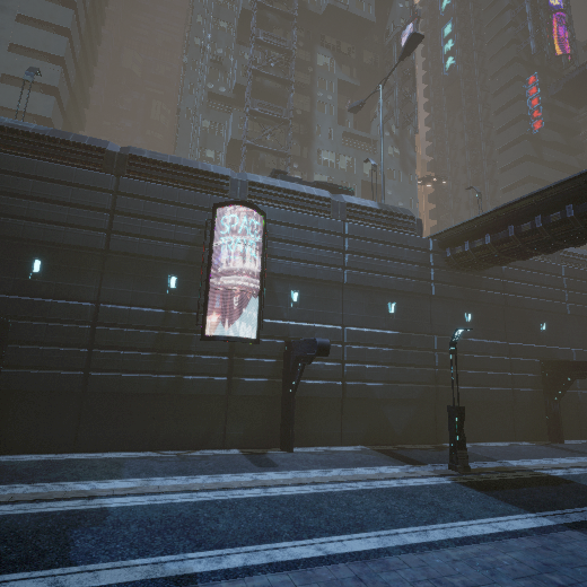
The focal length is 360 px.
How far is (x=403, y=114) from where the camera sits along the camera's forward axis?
144 ft

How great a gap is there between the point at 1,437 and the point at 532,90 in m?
63.3

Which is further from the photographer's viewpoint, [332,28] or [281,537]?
[332,28]

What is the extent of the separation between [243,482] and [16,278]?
39.2 ft

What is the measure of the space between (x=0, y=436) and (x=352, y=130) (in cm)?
4030

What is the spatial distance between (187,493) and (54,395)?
744 centimetres

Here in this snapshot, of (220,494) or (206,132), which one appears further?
(206,132)

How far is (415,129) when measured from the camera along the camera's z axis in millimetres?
41036

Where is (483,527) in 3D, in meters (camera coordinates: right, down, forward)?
(4.83, 5.98, 9.77)

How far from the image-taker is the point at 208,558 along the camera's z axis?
723 cm

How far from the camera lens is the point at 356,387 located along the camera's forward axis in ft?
62.7

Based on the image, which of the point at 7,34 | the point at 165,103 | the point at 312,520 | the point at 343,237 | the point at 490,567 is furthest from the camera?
the point at 165,103

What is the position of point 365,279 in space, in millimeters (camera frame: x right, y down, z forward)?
(3940, -821, 20473)

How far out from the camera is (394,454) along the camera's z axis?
1744 cm

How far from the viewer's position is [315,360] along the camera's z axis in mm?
18692

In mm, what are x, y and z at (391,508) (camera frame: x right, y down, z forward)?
(2717, 6058, 10604)

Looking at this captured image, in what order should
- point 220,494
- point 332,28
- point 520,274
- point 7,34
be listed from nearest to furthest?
1. point 220,494
2. point 520,274
3. point 7,34
4. point 332,28

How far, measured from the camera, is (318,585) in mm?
6662

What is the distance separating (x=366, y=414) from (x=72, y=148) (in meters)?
19.3

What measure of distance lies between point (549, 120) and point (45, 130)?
60.2m

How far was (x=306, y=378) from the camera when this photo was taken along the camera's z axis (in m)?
18.2

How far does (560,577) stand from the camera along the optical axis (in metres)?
7.64

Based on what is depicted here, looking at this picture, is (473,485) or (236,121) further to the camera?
(236,121)
